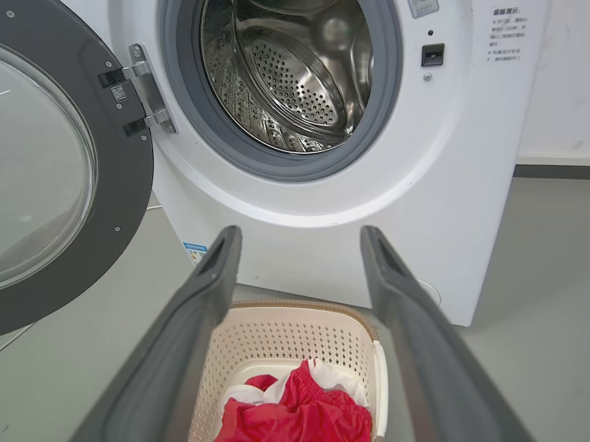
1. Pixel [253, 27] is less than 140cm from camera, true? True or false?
True.
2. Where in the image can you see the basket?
[291, 331]
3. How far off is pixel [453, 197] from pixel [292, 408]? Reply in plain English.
approx 37.6cm
